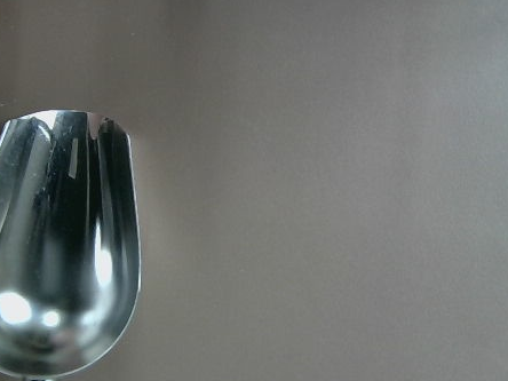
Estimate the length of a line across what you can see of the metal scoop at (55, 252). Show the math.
True size ≈ 14.8 cm
Edge pixels: (17, 375), (98, 115)
Size in the image = √((98 − 17)² + (375 − 115)²) = 272 px
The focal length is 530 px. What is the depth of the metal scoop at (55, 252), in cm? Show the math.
Distance from the camera = focal length × true size / size in the image = 530 × 14.8 / 272 = 28.8 cm
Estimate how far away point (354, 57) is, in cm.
33.4
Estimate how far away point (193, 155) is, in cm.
32.6
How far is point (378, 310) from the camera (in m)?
0.337
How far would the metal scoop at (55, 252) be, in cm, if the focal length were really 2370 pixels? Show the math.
Distance from the camera = focal length × true size / size in the image = 2370 × 14.8 / 272 = 129.0 cm
